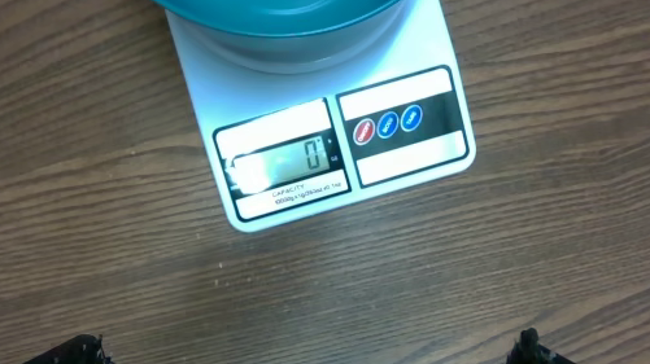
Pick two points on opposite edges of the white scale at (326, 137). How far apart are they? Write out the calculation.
Actual size ≈ 15.2 cm
Edges: (198, 126), (454, 53)
Apparent size = √((454 − 198)² + (126 − 53)²) = 266 px
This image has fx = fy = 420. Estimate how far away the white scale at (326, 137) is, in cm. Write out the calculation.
Distance from the camera = focal length × actual size ÷ apparent size = 420 × 15.2 ÷ 266 = 24.0 cm
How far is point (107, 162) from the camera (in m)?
0.258
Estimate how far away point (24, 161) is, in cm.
25.6
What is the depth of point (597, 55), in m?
0.266
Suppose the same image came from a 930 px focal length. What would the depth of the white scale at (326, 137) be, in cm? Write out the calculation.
Distance from the camera = focal length × actual size ÷ apparent size = 930 × 15.2 ÷ 266 = 53.1 cm
